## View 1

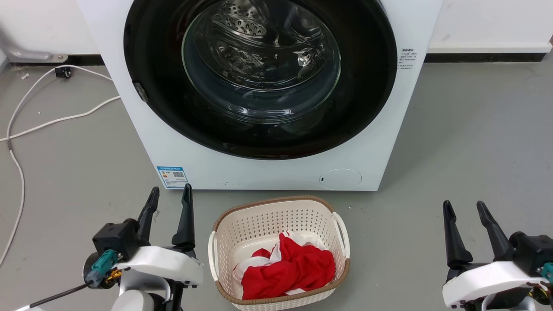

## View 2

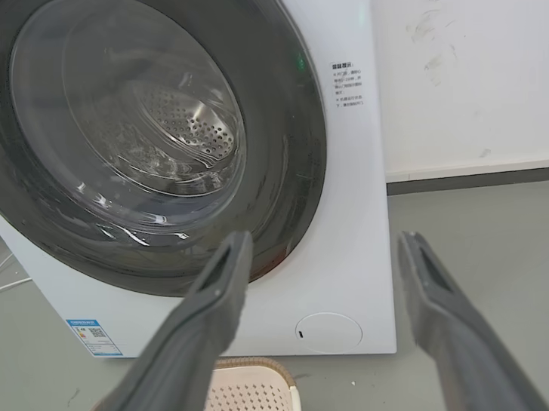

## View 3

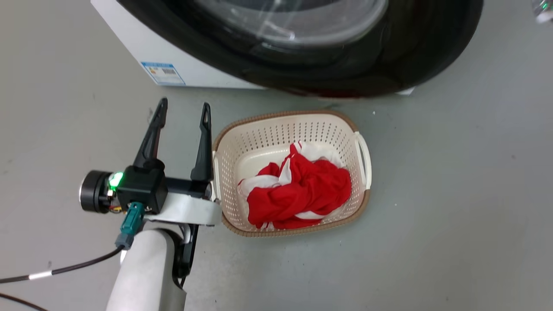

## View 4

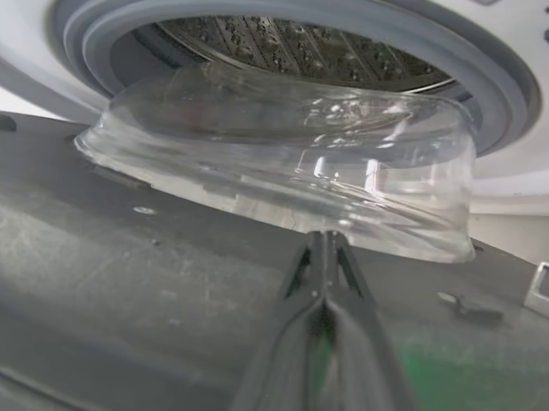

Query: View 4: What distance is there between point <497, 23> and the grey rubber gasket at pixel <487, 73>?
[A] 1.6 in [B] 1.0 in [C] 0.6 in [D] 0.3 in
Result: [A] 1.6 in
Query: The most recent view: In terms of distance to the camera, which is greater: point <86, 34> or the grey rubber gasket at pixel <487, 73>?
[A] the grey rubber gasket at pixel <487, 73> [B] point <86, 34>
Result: [B] point <86, 34>
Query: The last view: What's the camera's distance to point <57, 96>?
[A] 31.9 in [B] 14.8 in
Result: [B] 14.8 in
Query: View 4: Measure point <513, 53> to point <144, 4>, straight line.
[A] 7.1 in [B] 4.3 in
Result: [A] 7.1 in
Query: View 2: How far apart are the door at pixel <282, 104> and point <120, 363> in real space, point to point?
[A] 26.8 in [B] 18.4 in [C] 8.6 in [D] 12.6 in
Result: [A] 26.8 in
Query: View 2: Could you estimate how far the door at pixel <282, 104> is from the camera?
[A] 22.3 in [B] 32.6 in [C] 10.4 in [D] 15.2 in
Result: [D] 15.2 in
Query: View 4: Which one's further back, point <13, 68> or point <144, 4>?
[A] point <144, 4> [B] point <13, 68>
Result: [B] point <13, 68>
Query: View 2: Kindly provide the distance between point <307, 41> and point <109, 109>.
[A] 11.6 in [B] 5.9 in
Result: [A] 11.6 in
